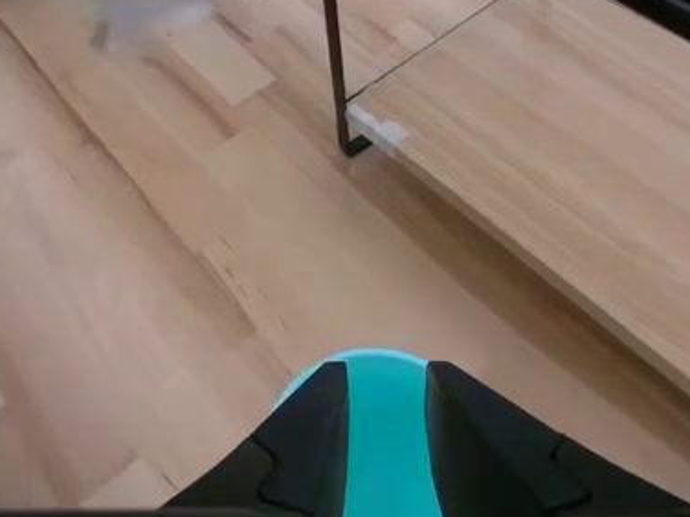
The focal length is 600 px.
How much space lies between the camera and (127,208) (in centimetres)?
40.9

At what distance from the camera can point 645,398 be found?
0.317 metres

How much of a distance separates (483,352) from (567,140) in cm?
13.6

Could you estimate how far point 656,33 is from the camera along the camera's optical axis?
40.1 centimetres

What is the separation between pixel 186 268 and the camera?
14.94 inches

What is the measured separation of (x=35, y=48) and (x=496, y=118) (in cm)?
39.3

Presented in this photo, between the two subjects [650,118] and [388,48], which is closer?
[650,118]

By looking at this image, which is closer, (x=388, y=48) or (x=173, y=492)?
(x=173, y=492)

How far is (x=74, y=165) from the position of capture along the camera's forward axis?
0.434 m

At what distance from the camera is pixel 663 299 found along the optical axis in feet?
0.975

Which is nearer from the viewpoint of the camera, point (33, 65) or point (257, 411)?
point (257, 411)

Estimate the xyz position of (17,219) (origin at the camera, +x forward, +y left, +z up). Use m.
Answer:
(0.411, 0.228, 0.027)

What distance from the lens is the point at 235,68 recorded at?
476 mm

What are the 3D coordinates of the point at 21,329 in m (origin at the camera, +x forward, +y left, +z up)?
(0.364, 0.201, -0.044)

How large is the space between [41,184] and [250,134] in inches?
6.06

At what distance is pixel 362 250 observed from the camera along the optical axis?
0.378 metres

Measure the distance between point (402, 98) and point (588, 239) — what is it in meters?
0.145

